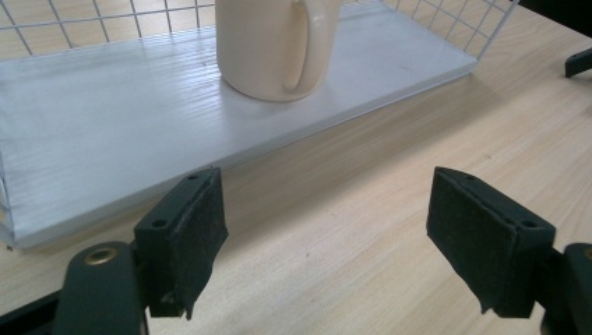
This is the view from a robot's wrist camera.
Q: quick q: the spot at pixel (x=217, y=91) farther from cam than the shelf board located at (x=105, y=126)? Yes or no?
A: Yes.
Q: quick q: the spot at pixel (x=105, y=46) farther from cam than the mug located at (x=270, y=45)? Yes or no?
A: Yes.
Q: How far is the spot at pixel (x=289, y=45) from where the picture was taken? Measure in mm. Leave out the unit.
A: 184
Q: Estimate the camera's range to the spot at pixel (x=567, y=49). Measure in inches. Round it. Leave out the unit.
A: 16
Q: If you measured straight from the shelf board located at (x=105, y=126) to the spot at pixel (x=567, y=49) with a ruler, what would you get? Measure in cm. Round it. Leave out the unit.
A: 56
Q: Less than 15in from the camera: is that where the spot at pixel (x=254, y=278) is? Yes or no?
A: Yes.
